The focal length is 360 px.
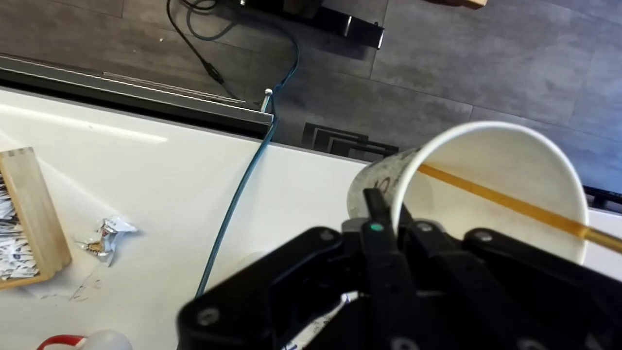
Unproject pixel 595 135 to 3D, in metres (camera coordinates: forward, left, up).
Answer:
(1.539, -1.219, 0.177)

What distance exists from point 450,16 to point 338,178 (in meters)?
1.117

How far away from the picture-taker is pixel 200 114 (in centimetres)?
56.9

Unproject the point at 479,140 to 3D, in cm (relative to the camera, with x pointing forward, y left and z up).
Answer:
(18.4, -8.6, 1.9)

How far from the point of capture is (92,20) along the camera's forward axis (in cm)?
123.4

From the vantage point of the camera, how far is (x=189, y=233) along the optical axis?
0.551 metres

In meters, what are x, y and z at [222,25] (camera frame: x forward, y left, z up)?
(1.286, 0.326, 0.546)

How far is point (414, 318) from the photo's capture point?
7.6cm

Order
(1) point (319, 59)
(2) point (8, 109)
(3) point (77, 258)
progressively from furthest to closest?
1. (1) point (319, 59)
2. (3) point (77, 258)
3. (2) point (8, 109)

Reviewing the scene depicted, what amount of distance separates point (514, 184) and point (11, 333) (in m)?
0.713

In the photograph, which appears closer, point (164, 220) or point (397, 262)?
point (397, 262)

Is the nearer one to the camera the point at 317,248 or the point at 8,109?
the point at 317,248

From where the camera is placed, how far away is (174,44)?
1280 mm

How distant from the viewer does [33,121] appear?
19.22 inches

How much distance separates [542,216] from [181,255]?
19.79 inches

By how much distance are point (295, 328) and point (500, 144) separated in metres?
0.138

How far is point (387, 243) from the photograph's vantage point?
11.6 cm

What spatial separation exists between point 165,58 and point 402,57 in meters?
0.883

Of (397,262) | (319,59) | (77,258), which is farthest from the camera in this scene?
(319,59)

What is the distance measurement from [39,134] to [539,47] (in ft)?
5.417

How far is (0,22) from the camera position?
3.946 feet

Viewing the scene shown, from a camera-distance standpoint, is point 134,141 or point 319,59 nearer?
point 134,141

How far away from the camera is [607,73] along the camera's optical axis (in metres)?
1.481
